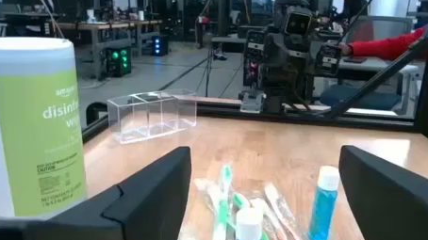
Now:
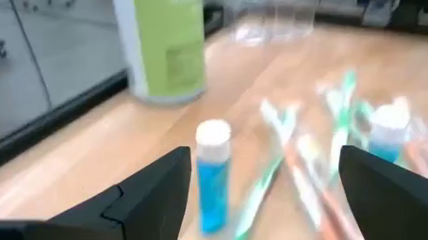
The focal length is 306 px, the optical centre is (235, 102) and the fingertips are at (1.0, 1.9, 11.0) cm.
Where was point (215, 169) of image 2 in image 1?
out of view
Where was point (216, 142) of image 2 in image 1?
out of view
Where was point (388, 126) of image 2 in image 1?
[250, 223]
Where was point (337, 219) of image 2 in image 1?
out of view
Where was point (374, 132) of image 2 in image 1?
[239, 231]
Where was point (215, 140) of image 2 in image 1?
out of view
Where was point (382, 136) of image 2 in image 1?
[243, 234]
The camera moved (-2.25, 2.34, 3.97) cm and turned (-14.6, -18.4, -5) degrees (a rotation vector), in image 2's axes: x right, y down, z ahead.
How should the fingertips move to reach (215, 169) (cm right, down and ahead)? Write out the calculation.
Match in image 1: out of view, so can't triangulate
Estimated depth ≈ 20.5 cm
Right of the camera = (x - centre x) · depth / focal length = (215 - 235) · 20.5 / 306 = -1.3 cm
Down from the camera = (y - centre y) · depth / focal length = (169 - 102) · 20.5 / 306 = 4.5 cm
From the fingertips = (right, down, depth) - fingertips = (-1.3, 4.5, 20.5) - (1.0, 1.9, 11.0) = (-2.3, 2.6, 9.5) cm
Between the fingers? no
